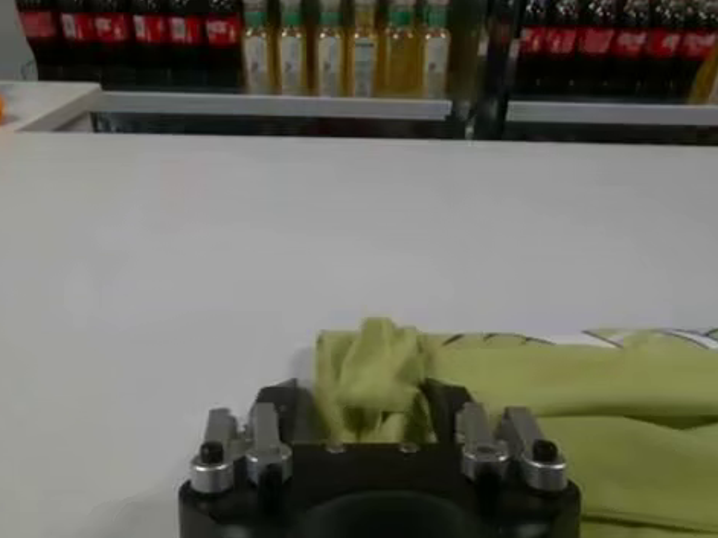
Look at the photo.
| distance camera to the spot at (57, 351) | 9.9 inches |
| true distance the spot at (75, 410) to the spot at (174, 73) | 37.4 inches |
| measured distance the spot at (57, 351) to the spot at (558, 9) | 43.2 inches |
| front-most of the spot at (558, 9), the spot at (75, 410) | the spot at (75, 410) |
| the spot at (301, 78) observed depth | 40.4 inches |
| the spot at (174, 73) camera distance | 39.8 inches |
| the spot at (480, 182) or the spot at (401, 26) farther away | the spot at (401, 26) |
